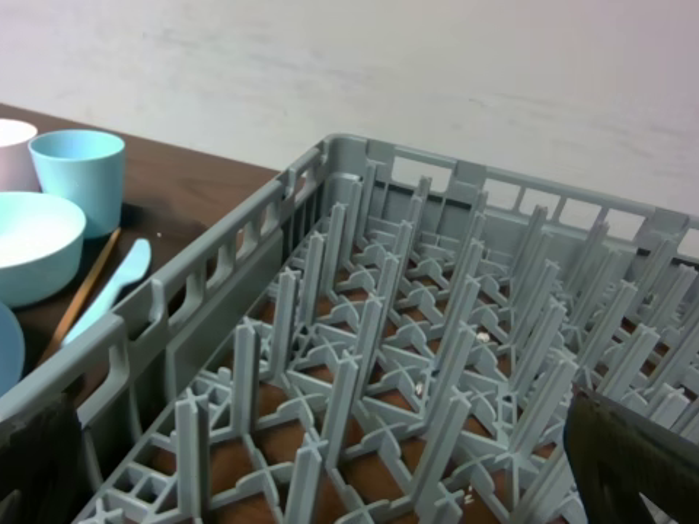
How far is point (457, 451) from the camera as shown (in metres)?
0.286

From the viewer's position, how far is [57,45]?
641 millimetres

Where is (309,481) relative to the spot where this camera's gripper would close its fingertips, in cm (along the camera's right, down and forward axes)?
(-1.2, 5.9, 10.7)

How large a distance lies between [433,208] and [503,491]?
30.6 cm

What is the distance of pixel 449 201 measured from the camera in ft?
1.662

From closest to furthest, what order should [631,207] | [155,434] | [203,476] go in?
[203,476] → [155,434] → [631,207]

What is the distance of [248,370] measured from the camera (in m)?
0.257

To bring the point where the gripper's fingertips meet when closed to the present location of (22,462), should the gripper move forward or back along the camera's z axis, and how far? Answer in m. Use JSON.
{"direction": "back", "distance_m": 0.026}

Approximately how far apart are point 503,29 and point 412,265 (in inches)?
10.76

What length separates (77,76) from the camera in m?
0.655

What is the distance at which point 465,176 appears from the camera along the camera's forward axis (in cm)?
49.0

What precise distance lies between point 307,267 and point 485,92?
1.087 feet

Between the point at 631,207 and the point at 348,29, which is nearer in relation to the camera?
the point at 631,207

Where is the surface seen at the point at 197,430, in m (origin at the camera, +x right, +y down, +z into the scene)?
(-0.070, 0.078, 0.215)

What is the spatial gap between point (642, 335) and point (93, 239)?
44.1cm

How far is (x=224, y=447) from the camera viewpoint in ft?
0.875

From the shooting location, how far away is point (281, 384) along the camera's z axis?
31.1 cm

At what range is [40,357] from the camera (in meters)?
0.300

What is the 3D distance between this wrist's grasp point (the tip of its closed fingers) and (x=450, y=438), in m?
0.162

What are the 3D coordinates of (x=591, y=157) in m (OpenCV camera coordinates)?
(0.275, -0.118, 0.549)

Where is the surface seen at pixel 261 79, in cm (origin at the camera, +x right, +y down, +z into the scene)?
(-11.3, -23.3, 59.6)

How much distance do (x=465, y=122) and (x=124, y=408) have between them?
477 mm

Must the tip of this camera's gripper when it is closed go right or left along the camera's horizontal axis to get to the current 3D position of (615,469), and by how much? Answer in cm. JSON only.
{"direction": "right", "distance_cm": 4.7}

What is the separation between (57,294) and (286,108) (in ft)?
1.202

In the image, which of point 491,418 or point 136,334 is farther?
point 491,418

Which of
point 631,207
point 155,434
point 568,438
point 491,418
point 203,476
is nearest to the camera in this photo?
point 568,438

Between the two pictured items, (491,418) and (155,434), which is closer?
(155,434)
